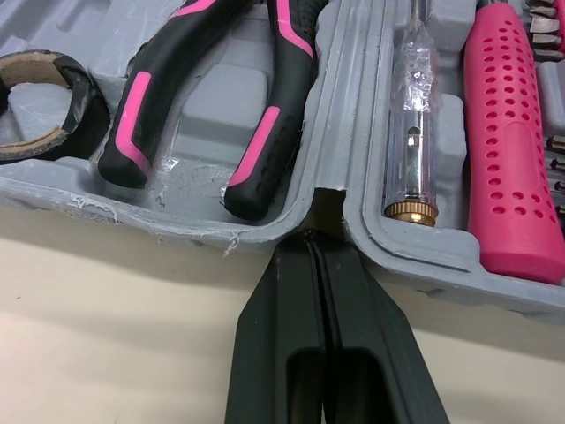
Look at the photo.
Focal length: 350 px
The 3D distance between the point at <215, 325> and the point at <137, 198> comes to 43 millimetres.
The depth of the point at <417, 147> is 99 millimetres.
The real-world distance between the point at <311, 61> and the point at <43, 368> is approximately 118 millimetres.
The distance between the lens and the point at <311, 61> is 111 millimetres.
